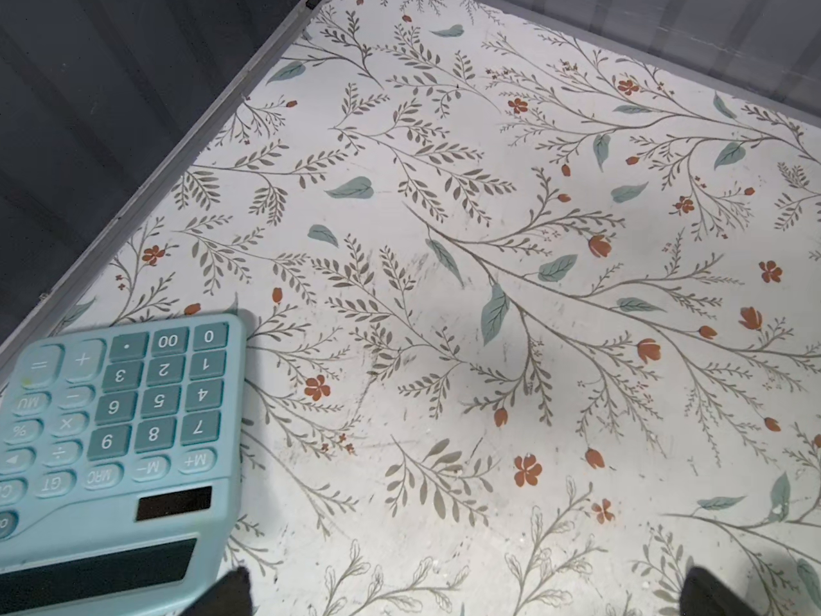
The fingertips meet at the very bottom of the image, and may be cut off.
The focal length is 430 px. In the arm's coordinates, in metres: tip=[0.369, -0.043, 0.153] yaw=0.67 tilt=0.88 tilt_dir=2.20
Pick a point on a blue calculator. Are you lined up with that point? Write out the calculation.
Blue calculator: pixel (105, 496)
Going straight down, the gripper lands at: (445, 570)
Offset right in the picture: about -0.159 m
Offset up in the picture: about 0.031 m
Picture right, in the arm's axes = (cos(yaw), sin(yaw)) = (cos(0.67), sin(0.67)) = (0.784, 0.621)
Picture up, in the arm's axes = (-sin(yaw), cos(yaw)) = (-0.621, 0.784)
Move = offset right * picture right + offset up * picture up = -0.159 * (0.784, 0.621) + 0.031 * (-0.621, 0.784) = (-0.144, -0.074) m
Target = tip + move = (0.369, -0.043) + (-0.144, -0.074) = (0.225, -0.117) m
Length of the move = sqrt((-0.144)^2 + (-0.074)^2) = 0.162 m
Lined up (within 0.02 m)? 0.162 >= 0.02, so no
